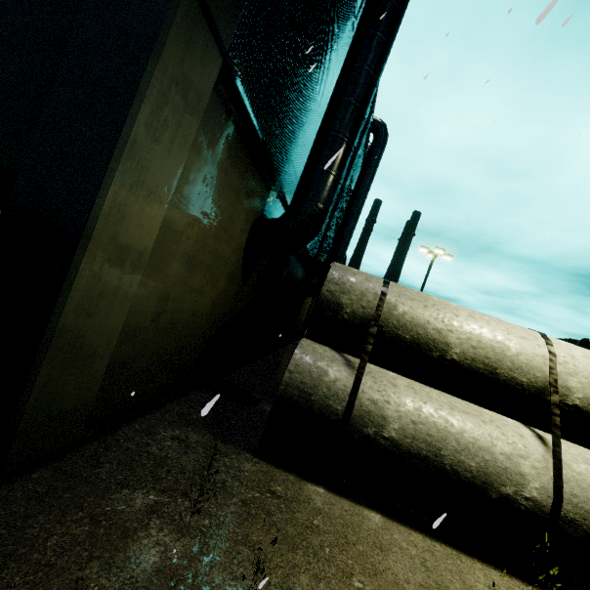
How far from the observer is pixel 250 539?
3.30 m

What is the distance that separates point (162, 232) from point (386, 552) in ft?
16.6

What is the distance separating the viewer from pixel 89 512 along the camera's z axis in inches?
115

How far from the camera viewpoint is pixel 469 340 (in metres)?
5.71

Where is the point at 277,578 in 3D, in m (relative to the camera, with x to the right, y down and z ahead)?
(-0.17, 2.74, 2.96)

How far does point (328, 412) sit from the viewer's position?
4921 mm

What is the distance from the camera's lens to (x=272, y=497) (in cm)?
413

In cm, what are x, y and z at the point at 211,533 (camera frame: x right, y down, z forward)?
(-87, 248, 319)

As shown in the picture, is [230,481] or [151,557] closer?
[151,557]

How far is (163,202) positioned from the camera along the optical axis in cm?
375

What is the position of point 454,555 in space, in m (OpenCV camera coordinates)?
(2.26, 3.69, 4.37)

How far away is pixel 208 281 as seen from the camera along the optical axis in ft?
20.2

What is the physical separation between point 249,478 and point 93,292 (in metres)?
3.21

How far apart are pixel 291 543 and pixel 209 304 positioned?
443cm

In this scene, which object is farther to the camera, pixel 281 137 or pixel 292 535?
pixel 281 137

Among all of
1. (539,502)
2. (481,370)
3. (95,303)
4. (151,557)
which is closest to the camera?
(151,557)

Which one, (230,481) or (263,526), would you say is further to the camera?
(230,481)

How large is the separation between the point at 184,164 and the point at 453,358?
545 cm

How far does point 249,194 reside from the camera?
6583 millimetres

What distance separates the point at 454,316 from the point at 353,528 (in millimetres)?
4005

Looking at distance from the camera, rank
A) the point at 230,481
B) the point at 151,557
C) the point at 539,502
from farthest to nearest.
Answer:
the point at 539,502
the point at 230,481
the point at 151,557

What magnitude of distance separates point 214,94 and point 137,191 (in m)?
2.02

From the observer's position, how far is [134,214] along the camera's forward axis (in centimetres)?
336
